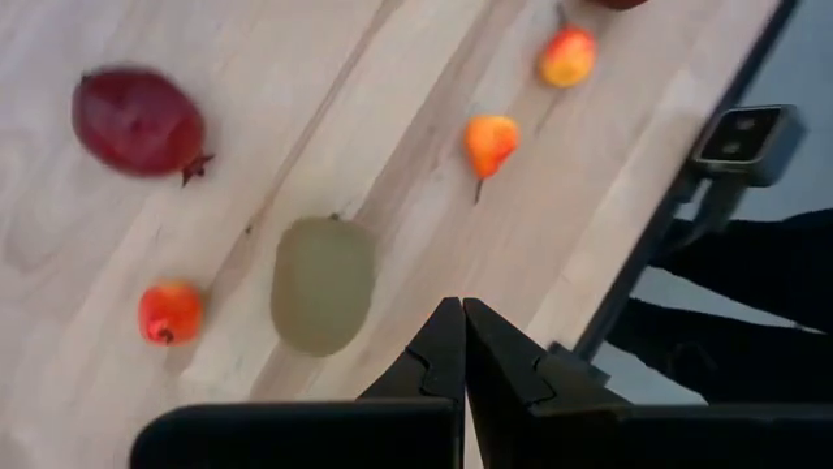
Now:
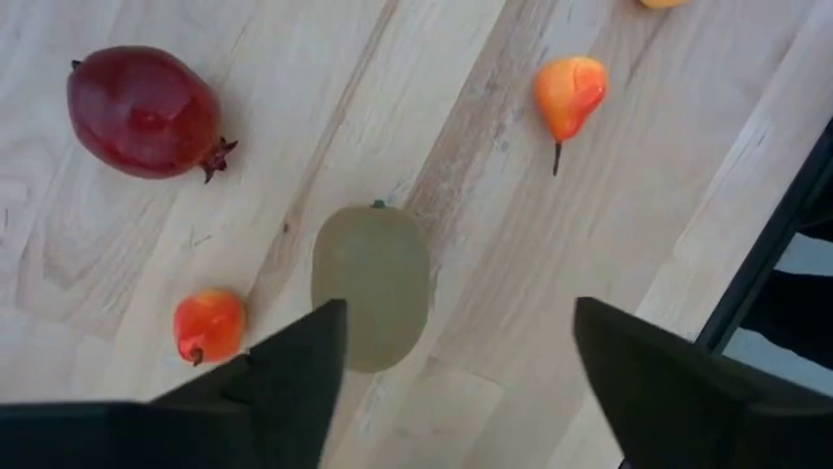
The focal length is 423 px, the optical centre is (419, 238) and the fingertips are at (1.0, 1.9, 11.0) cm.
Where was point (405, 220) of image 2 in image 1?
[358, 232]
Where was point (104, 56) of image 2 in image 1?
[112, 74]
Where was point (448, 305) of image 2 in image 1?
[384, 304]
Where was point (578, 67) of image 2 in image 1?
[497, 123]
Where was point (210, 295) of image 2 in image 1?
[174, 285]
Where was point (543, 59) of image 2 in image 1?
[473, 112]
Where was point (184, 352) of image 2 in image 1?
[152, 333]
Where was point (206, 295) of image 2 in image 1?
[171, 285]
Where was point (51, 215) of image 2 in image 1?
[20, 202]
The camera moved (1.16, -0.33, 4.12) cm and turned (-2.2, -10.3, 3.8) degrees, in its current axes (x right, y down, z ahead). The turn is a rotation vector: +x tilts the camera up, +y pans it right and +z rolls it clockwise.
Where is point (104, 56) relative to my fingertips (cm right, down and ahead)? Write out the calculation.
Match in image 1: (112, 74)
Lens distortion: small
Without the rotation = (112, 74) rotated by (2.2, 10.3, -3.8) degrees = (203, 90)
Disparity in x = 203 - 104 = 99 px
Pixels from centre = 203 - 419 = -216 px
Depth = (focal length · move right - pixels from centre · move ahead) / disparity = (423 · 1.16 - (-216) · 4.12) / 99 = (490.68 - (-889.92)) / 99 = 1380.6 / 99 = 13.9 cm
Right of the camera ≈ -10.5 cm
Down from the camera ≈ -6.1 cm
From the fingertips = (right, down, depth) - fingertips = (-10.5, -6.1, 13.9) - (1.0, 1.9, 11.0) = (-11.5, -8.0, 2.9) cm
If I closed now, would that point be between the fingertips? no
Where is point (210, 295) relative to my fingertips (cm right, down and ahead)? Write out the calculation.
Match in image 1: (174, 285)
Lens distortion: small
Without the rotation = (174, 285) rotated by (2.2, 10.3, -3.8) degrees = (270, 278)
Disparity in x = 270 - 210 = 60 px
Pixels from centre = 270 - 419 = -149 px
Depth = (focal length · move right - pixels from centre · move ahead) / disparity = (423 · 1.16 - (-149) · 4.12) / 60 = (490.68 - (-613.88)) / 60 = 1104.56 / 60 = 18.4 cm
Right of the camera = (x - centre x) · depth / focal length = (210 - 419) · 18.4 / 423 = -9.1 cm
Down from the camera = (y - centre y) · depth / focal length = (295 - 238) · 18.4 / 423 = 2.5 cm
From the fingertips = (right, down, depth) - fingertips = (-9.1, 2.5, 18.4) - (1.0, 1.9, 11.0) = (-10.1, 0.6, 7.4) cm
If I closed now, would that point be between the fingertips? no
